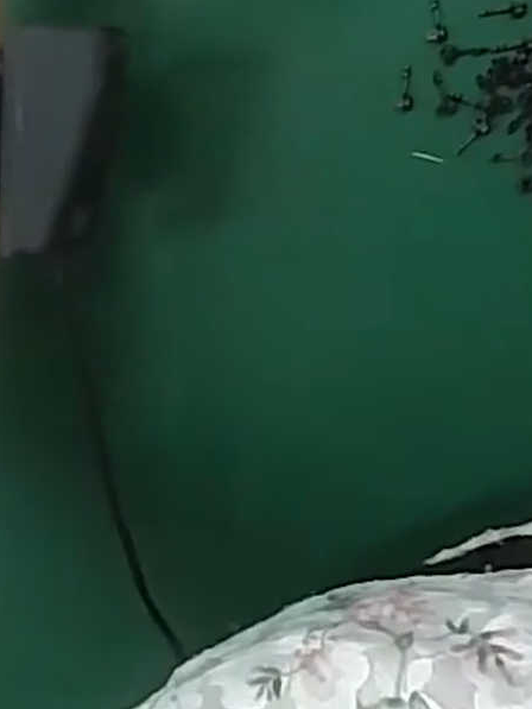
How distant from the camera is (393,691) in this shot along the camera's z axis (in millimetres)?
212

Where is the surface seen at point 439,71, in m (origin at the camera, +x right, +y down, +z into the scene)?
(0.066, -0.108, 0.299)

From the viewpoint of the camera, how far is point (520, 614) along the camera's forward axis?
22.4 centimetres

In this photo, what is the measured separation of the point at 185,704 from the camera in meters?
0.22

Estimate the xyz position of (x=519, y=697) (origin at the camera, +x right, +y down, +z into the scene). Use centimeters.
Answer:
(5.7, 7.4, 20.3)

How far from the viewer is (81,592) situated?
308 millimetres

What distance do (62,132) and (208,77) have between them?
0.287ft

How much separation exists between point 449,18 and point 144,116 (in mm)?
120

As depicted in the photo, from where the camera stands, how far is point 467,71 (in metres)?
0.30

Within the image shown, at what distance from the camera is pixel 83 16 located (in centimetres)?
29.5

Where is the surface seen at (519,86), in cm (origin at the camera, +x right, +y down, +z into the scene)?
(9.5, -10.1, 29.4)

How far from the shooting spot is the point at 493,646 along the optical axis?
0.22 metres

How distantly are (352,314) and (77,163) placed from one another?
0.14 m

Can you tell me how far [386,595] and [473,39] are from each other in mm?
193

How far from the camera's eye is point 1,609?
0.957ft

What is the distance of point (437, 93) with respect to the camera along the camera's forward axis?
0.989 feet
